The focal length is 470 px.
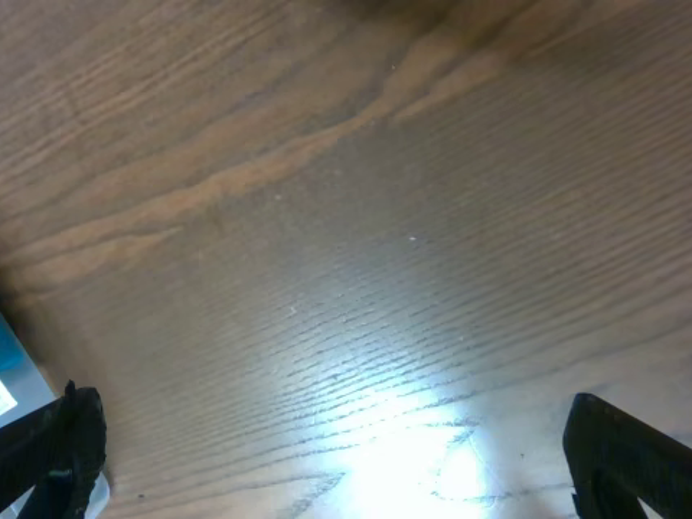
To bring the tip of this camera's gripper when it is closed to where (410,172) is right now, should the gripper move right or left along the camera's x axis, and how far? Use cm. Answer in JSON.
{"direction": "right", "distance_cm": 3.8}

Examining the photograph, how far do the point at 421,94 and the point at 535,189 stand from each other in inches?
3.12

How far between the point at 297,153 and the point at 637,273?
19.6cm

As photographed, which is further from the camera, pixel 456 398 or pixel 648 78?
pixel 456 398

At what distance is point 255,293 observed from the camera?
28.3cm

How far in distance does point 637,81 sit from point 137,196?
11.11 inches

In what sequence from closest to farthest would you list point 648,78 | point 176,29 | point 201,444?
point 648,78
point 176,29
point 201,444

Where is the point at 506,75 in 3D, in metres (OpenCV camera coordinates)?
(0.083, -0.095, 0.244)

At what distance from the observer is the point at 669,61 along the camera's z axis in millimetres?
233

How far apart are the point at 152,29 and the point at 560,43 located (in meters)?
0.222

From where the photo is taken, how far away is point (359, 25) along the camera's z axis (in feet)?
0.814

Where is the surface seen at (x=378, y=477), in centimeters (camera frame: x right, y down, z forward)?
(2.0, 13.7, 29.4)

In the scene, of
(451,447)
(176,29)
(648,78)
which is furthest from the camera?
(451,447)

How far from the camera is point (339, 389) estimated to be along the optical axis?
0.287 metres

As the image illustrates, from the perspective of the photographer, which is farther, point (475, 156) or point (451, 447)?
point (451, 447)

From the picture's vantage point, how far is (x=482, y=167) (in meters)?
0.253

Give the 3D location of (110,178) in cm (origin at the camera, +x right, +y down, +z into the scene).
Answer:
(-14.5, -5.0, 28.2)

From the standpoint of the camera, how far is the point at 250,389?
11.62 inches

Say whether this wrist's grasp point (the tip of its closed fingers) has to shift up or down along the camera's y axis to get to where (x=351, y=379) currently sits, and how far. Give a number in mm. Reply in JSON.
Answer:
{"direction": "down", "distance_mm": 39}

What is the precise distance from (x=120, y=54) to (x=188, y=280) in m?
0.139

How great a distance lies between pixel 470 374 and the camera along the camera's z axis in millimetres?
275

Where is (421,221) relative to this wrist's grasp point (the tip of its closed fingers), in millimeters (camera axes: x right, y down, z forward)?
(45, -56, 168)

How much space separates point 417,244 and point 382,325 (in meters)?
0.052

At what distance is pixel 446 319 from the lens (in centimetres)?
27.1

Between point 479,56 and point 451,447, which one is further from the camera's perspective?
point 451,447

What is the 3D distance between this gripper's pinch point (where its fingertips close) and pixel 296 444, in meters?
0.222

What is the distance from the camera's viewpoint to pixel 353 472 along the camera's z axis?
296mm
